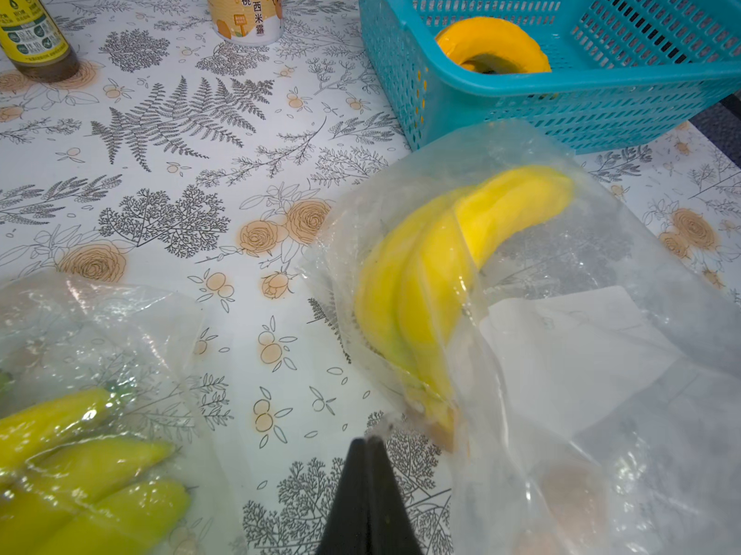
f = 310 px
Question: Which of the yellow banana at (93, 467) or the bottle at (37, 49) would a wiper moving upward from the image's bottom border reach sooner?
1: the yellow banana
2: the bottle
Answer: 1: the yellow banana

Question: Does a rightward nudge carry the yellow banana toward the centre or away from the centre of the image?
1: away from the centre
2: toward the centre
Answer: 2: toward the centre

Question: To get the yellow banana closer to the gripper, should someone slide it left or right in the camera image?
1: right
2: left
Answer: 1: right

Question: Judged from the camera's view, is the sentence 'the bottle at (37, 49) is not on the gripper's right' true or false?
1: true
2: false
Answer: 1: true

